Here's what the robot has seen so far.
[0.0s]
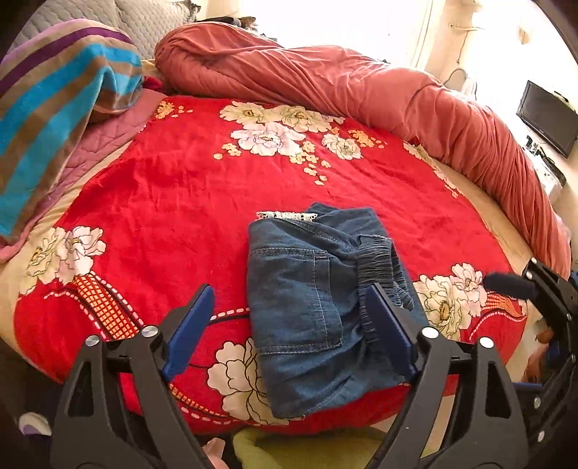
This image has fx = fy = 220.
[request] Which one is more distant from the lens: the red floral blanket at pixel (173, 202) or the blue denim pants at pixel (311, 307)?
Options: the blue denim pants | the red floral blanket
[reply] the red floral blanket
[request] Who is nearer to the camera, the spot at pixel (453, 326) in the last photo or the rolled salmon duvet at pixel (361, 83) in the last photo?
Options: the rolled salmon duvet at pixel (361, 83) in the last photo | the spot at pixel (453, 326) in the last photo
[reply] the spot at pixel (453, 326) in the last photo
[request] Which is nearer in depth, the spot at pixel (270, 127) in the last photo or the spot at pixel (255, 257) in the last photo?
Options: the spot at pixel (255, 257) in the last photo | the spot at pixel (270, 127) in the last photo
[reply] the spot at pixel (255, 257) in the last photo
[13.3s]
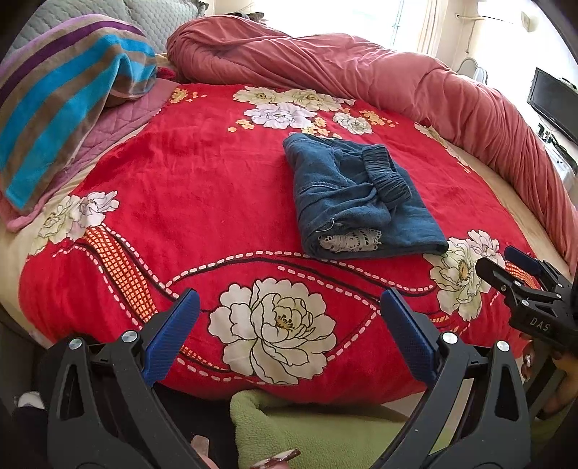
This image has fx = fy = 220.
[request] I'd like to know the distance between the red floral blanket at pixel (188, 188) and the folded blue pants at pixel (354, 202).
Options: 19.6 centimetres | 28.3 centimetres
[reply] 19.6 centimetres
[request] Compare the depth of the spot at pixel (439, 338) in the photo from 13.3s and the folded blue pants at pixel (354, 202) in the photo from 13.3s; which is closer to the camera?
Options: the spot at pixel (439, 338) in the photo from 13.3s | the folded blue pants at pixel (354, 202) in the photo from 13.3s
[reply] the spot at pixel (439, 338) in the photo from 13.3s
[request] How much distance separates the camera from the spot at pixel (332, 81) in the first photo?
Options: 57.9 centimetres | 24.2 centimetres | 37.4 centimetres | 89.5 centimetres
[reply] 57.9 centimetres
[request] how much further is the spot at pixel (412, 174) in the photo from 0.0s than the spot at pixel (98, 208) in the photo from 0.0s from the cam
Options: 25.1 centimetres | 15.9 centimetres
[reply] 25.1 centimetres
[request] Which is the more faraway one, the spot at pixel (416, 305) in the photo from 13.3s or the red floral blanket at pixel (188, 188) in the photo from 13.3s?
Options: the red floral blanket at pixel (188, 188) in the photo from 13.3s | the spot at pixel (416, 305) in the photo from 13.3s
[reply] the red floral blanket at pixel (188, 188) in the photo from 13.3s
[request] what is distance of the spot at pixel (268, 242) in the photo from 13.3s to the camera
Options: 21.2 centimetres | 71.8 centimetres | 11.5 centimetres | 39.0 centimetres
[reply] 21.2 centimetres
